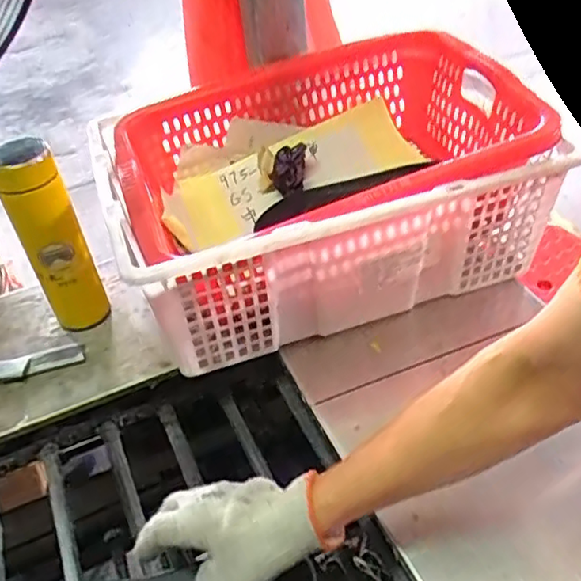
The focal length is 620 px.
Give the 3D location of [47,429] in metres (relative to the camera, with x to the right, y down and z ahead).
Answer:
(-0.260, 0.149, 0.664)

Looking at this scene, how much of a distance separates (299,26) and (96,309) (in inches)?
17.29

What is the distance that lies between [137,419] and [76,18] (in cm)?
222.2

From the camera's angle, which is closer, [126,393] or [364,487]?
[364,487]

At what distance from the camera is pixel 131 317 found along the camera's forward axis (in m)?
0.740

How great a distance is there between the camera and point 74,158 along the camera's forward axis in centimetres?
214.3

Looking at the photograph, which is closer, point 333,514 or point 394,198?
point 333,514

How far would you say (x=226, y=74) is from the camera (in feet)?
2.653

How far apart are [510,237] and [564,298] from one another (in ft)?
0.986

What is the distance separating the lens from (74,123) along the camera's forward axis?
2.530 m

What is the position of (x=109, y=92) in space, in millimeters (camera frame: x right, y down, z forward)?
(-761, -834, 2611)

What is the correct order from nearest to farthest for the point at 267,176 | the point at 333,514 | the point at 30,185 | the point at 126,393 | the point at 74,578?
1. the point at 333,514
2. the point at 74,578
3. the point at 30,185
4. the point at 126,393
5. the point at 267,176

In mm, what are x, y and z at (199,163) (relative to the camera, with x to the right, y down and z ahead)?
(-122, -169, 827)

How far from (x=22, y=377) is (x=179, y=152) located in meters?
0.337

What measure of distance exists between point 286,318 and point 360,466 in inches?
8.43

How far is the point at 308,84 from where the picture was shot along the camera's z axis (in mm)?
814

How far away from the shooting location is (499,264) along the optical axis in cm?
70.5

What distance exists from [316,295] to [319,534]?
25.4 cm

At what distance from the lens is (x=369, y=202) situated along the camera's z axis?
0.593 meters

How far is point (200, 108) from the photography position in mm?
776

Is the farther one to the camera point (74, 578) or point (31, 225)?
point (31, 225)

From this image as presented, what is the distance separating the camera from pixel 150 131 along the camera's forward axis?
0.762 metres

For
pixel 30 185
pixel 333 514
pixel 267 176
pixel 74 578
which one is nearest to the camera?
pixel 333 514
